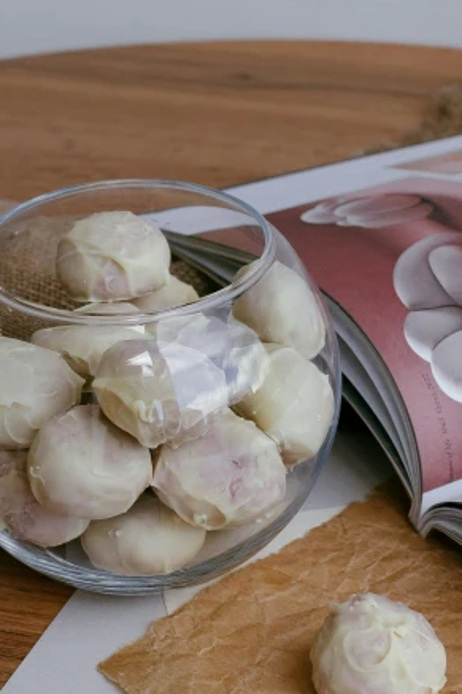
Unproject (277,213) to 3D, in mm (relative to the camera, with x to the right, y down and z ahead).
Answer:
(27, -80, 750)

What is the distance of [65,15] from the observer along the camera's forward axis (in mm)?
2015

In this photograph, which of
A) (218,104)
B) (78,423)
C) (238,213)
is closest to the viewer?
(78,423)

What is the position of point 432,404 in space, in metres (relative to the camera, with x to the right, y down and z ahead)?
(0.10, 0.03, 0.62)

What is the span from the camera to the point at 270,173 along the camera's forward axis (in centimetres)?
95

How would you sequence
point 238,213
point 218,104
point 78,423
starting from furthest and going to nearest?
point 218,104, point 238,213, point 78,423

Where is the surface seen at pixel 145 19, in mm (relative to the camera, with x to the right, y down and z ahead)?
(-140, -533, 2046)

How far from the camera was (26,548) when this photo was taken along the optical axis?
542 mm

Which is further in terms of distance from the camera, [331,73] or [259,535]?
[331,73]

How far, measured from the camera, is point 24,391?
1.66ft

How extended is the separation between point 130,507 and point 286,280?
0.12 metres

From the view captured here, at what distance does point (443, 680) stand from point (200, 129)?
23.7 inches

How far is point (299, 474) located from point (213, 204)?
5.5 inches

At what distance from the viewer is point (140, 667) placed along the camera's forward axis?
53 centimetres

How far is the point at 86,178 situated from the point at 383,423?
41 cm

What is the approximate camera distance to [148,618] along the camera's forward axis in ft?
1.85

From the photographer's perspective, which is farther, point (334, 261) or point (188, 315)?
point (334, 261)

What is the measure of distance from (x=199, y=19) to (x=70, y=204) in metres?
1.49

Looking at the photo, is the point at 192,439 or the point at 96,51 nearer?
the point at 192,439

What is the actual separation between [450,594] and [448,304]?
16cm

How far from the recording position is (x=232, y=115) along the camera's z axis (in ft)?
3.44

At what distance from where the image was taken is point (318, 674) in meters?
0.51

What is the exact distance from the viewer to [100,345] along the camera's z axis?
0.50m
